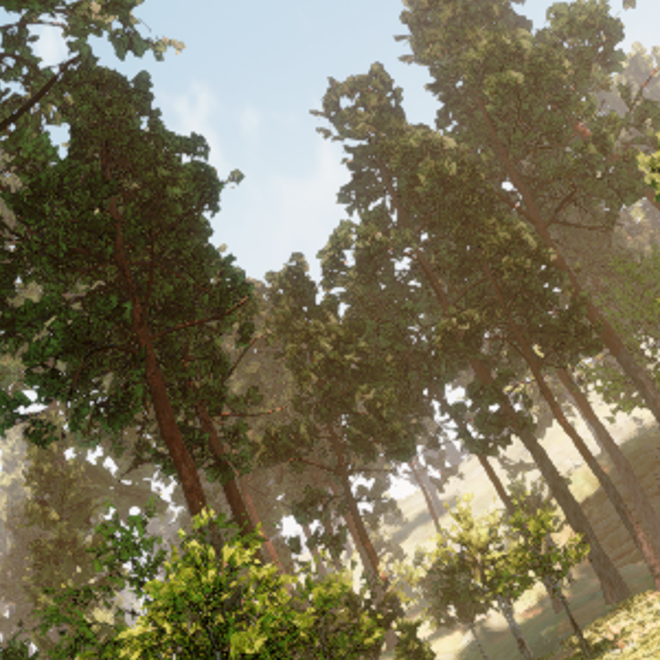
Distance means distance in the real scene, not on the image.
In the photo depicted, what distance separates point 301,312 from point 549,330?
550 inches

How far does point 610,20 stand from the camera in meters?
49.0

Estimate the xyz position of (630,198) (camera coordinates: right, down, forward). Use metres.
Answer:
(19.22, -8.67, 44.05)

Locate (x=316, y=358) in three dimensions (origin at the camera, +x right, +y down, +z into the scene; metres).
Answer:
(-0.65, 1.13, 36.96)

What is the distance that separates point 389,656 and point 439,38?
4371 centimetres

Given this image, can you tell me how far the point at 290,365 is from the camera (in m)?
41.9

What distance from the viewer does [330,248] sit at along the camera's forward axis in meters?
41.8

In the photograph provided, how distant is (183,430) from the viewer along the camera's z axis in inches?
1125

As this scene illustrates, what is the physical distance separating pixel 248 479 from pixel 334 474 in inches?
676

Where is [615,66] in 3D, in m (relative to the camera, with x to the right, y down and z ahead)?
(23.27, -21.60, 54.29)

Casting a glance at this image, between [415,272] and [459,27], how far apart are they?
1948 centimetres

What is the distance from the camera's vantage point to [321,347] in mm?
38362

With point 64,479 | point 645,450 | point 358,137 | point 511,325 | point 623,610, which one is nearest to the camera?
point 623,610

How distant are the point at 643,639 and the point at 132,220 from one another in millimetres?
22077

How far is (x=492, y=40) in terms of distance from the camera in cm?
4583

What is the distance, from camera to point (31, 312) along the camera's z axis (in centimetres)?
2291

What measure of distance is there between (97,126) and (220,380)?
13.4 meters

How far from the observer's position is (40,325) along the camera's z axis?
22.4 metres

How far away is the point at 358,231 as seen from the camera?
41.1 metres

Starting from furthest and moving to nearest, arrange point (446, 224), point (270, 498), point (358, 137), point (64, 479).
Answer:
point (270, 498)
point (64, 479)
point (358, 137)
point (446, 224)

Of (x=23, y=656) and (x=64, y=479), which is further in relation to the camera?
(x=64, y=479)

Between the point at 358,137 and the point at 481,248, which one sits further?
the point at 358,137

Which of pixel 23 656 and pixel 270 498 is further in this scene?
pixel 270 498
